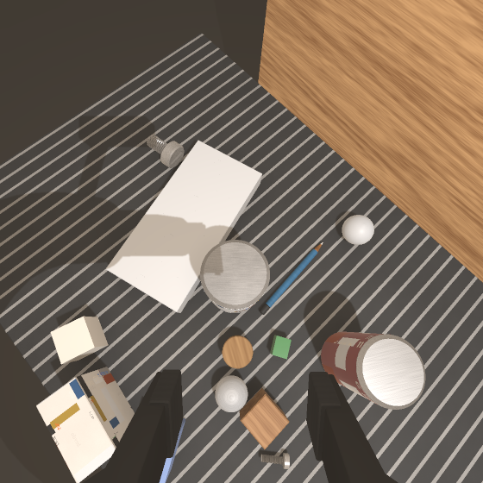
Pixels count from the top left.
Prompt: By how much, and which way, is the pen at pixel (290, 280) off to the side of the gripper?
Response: right 0.062 m

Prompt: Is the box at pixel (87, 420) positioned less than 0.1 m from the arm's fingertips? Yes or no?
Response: no

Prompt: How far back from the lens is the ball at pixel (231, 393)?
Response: 0.338 m

